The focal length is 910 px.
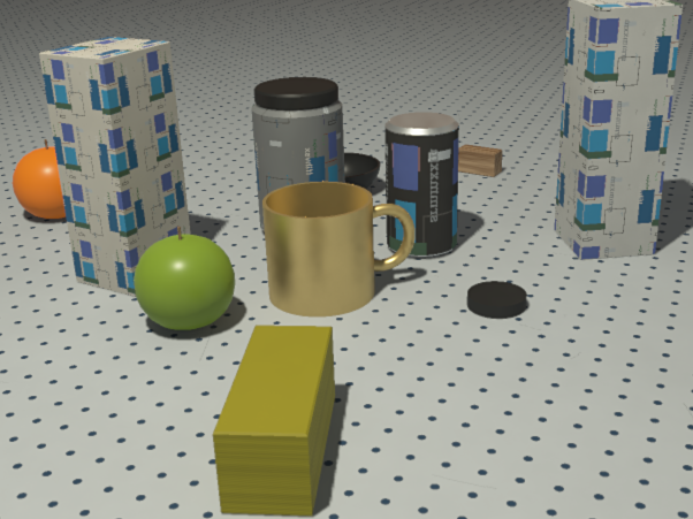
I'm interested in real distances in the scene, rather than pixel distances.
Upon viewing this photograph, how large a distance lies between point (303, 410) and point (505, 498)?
12.6 centimetres

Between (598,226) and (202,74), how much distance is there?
0.997m

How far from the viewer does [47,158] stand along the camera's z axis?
92.4 centimetres

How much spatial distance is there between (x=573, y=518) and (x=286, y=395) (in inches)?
6.80

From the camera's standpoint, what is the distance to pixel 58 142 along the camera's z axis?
0.754 metres

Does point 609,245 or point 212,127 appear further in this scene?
point 212,127

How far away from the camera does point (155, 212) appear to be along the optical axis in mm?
779

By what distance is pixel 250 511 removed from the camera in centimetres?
50.7

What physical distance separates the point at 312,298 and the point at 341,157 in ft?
0.632

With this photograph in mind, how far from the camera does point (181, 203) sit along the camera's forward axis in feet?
2.644

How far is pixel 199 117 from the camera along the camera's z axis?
1.335 metres

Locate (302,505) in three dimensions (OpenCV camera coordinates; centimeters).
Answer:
(-2.4, 13.6, 50.2)

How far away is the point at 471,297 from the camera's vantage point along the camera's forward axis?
2.390 ft

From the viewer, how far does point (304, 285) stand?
28.37 inches

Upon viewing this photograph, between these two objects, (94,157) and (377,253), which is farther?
(377,253)

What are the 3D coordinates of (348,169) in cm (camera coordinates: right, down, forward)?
(0.2, -10.3, 103.7)

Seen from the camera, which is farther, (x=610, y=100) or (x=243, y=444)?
(x=610, y=100)

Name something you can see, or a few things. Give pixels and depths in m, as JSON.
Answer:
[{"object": "can", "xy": [423, 181], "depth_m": 0.797}, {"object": "box", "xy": [615, 122], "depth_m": 0.769}, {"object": "block", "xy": [276, 422], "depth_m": 0.494}]
